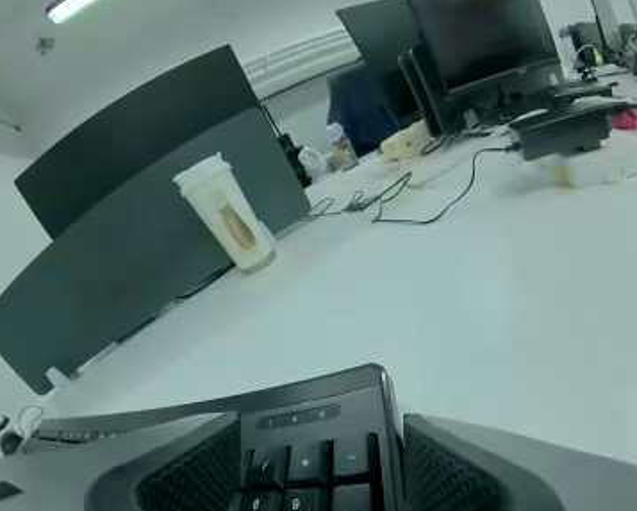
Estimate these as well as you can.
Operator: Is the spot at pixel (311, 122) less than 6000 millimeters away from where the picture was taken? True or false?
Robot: True.
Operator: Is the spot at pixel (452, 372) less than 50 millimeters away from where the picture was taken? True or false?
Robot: False.
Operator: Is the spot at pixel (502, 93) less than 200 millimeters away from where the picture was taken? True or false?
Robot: False.
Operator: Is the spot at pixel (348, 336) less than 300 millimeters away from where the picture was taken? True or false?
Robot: True.
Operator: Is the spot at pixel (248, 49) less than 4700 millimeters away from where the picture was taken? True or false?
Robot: True.
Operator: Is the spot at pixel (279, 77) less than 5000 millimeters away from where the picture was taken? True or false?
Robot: True.
